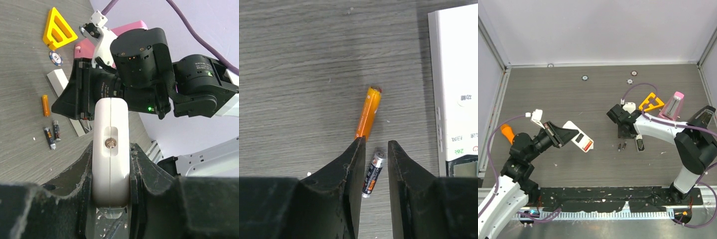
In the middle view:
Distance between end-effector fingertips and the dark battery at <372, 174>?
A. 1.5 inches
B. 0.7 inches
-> A
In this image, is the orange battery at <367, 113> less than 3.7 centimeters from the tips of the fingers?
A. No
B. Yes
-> B
